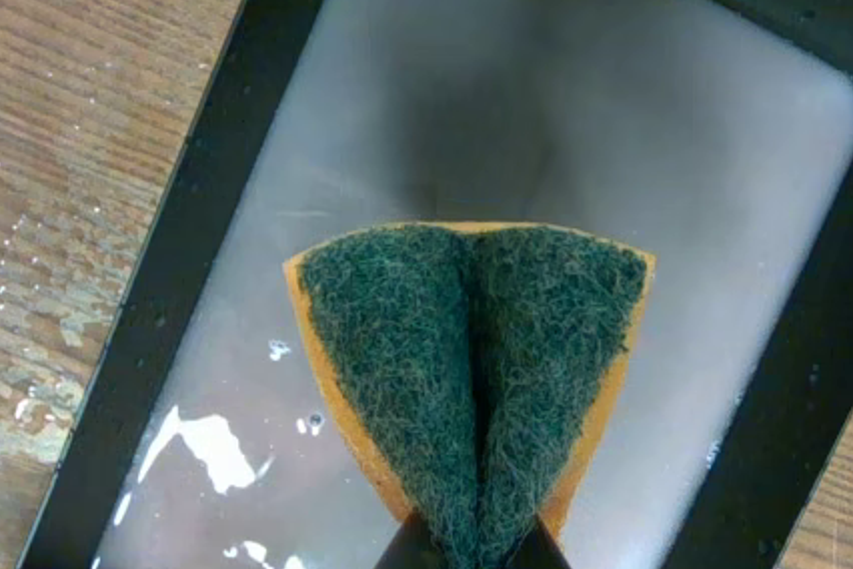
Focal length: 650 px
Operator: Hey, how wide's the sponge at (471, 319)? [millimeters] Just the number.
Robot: 44
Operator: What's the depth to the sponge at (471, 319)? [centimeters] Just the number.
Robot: 9.6
